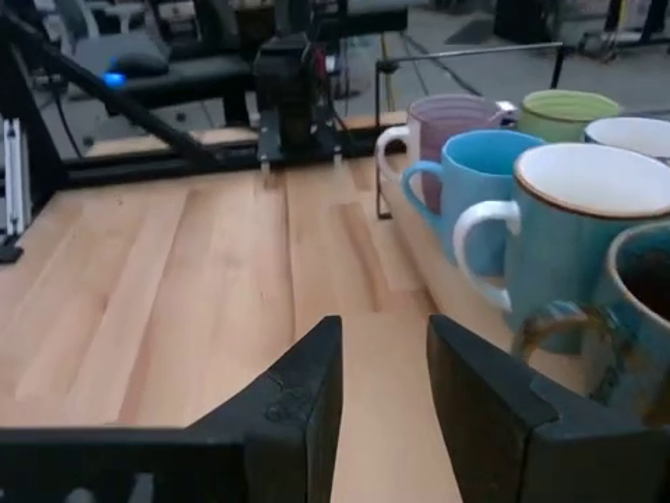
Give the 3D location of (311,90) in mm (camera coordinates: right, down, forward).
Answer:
(-32, -224, 634)

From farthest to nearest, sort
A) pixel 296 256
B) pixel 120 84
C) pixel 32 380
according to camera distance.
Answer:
1. pixel 120 84
2. pixel 296 256
3. pixel 32 380

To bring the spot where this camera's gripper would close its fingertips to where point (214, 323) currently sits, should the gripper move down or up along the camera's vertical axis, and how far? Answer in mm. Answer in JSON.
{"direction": "down", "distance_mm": 47}

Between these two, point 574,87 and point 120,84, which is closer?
point 120,84

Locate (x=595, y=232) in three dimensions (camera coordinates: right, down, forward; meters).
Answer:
(0.142, -0.010, 0.244)

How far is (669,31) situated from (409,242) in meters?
4.606

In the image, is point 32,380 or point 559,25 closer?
point 32,380

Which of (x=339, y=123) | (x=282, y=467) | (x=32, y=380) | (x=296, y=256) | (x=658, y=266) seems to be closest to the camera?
(x=282, y=467)

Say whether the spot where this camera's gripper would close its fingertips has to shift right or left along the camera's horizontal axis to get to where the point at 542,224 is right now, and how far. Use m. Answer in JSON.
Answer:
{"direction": "right", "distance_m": 0.107}

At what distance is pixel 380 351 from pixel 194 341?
0.164m

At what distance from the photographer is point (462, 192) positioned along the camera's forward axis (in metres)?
0.344

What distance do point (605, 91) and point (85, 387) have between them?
3609mm

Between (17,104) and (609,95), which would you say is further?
(609,95)

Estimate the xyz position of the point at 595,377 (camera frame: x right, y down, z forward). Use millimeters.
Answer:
(137, 66, 233)

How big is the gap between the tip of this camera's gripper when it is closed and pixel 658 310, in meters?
0.218

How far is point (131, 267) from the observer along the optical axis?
503 millimetres

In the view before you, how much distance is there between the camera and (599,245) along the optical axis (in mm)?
247

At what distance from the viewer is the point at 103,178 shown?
66.9cm

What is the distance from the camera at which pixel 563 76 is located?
3.401 meters

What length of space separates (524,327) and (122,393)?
31.0cm

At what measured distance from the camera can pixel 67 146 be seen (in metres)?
0.782

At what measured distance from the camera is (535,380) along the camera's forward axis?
0.072 metres

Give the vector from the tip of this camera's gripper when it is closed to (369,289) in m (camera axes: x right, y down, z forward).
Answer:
(0.020, 0.018, 0.337)

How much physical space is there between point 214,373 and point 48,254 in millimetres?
300

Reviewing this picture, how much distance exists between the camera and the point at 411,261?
47.6cm

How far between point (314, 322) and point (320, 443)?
13.59 inches

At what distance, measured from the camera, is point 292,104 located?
0.646 m
